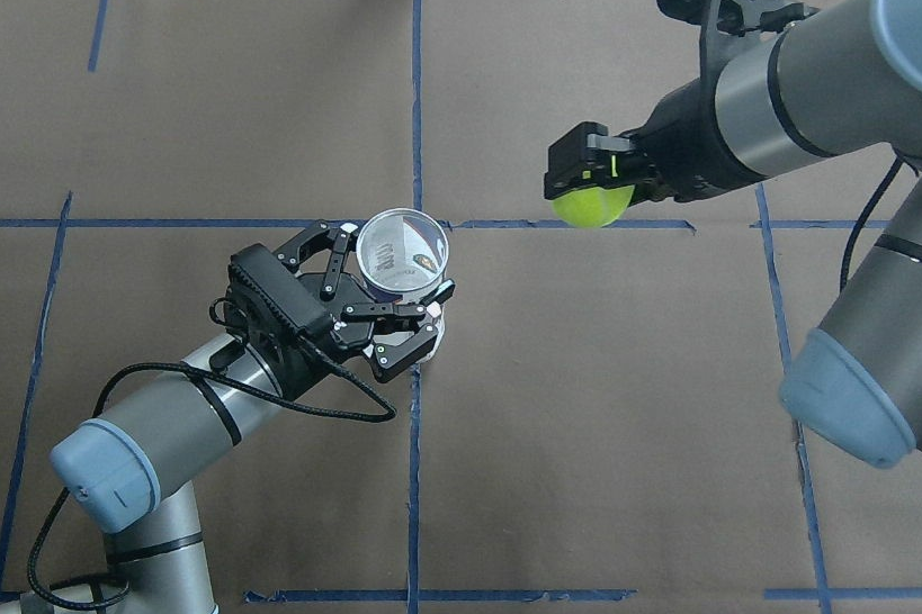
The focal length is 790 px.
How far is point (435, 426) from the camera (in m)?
0.816
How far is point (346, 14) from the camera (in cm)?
100.5
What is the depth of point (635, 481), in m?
0.794
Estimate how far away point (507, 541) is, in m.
0.775
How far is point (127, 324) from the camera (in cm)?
85.4
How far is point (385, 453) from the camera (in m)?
0.799
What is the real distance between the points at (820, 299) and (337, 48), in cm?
64.1
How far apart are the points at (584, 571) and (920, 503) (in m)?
0.348
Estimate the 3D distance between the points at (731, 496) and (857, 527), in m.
0.128
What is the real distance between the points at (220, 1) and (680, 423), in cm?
76.7
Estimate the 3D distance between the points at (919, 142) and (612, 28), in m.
0.670
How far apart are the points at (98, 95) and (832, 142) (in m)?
0.842
